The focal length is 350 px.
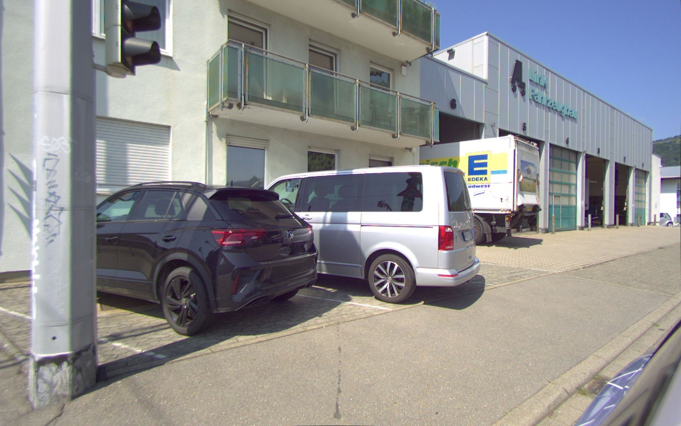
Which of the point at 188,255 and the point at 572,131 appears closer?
the point at 188,255

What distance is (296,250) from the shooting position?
12.8ft

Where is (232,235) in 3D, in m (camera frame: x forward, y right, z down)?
(3.49, -1.03, 0.25)

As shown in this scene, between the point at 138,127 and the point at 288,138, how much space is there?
3.35 metres

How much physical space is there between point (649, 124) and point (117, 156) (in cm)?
4069

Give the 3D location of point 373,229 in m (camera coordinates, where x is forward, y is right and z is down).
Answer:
(5.11, 0.55, 0.29)

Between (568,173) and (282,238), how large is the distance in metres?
22.5

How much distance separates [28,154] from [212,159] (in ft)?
10.1

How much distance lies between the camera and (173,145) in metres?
7.31

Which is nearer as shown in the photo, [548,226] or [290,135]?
[290,135]

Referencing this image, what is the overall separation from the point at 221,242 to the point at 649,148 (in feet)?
132

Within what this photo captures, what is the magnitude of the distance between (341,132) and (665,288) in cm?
754

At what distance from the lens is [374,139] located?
412 inches

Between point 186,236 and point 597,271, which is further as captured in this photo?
point 597,271

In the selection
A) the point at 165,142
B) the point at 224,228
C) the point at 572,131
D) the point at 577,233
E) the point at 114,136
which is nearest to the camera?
the point at 224,228

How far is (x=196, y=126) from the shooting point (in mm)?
7584

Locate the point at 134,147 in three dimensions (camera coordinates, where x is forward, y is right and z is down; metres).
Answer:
(6.97, -3.98, -1.17)

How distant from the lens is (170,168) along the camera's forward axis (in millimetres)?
7310

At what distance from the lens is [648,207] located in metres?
31.9

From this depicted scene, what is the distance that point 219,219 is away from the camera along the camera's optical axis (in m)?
3.60

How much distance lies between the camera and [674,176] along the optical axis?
39078mm

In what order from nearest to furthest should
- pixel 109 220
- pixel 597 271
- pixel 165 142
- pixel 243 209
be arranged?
pixel 243 209 → pixel 109 220 → pixel 165 142 → pixel 597 271

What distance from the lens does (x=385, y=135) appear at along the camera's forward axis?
9945 millimetres
